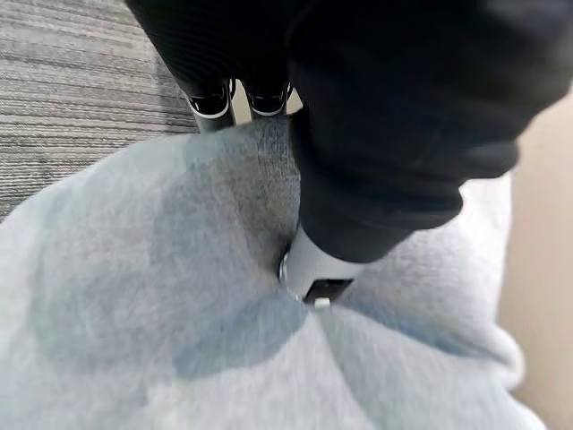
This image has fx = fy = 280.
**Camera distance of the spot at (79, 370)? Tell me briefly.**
119 millimetres, roughly.

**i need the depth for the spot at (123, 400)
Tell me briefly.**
Approximately 117 millimetres.

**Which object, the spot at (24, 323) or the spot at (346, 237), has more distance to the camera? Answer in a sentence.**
The spot at (24, 323) is further away.

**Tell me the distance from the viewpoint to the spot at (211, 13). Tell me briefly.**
68 millimetres or so.

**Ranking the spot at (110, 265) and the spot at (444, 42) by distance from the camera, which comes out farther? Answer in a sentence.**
The spot at (110, 265), it's more distant.

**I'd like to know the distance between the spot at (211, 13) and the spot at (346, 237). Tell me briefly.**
67 millimetres or so.

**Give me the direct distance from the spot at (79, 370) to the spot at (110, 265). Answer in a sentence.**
I get 45 millimetres.

